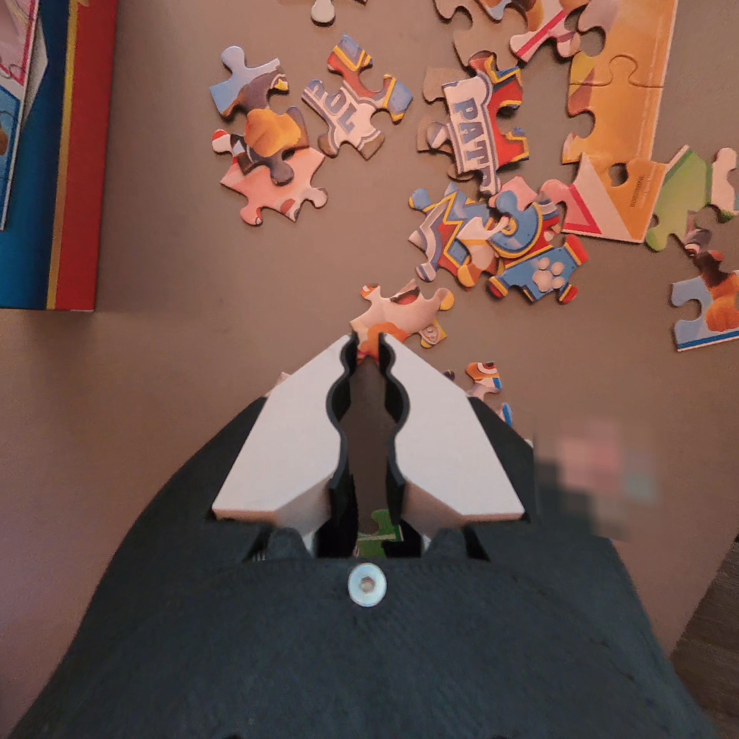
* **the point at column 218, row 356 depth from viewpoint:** 15.8 centimeters.
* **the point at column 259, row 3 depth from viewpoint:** 13.5 centimeters.
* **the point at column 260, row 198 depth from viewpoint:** 14.6 centimeters.
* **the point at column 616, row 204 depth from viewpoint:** 14.3 centimeters.
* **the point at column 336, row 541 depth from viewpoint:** 17.1 centimeters.
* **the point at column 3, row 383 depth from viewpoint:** 16.2 centimeters.
